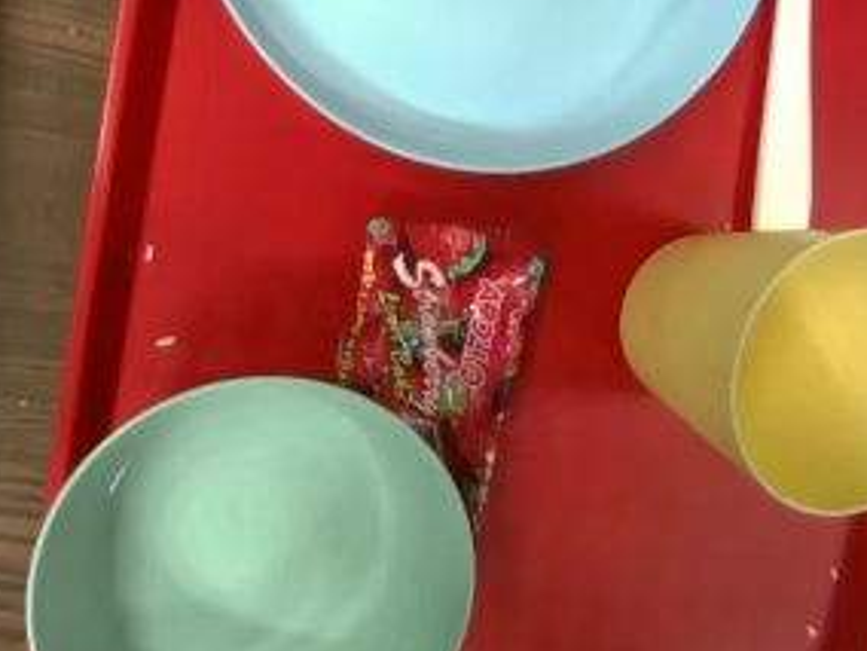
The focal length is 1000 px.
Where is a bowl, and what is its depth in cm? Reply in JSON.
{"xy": [254, 560], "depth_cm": 30.8}
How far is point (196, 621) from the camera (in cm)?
30.6
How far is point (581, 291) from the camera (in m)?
0.33
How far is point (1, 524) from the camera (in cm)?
29.2
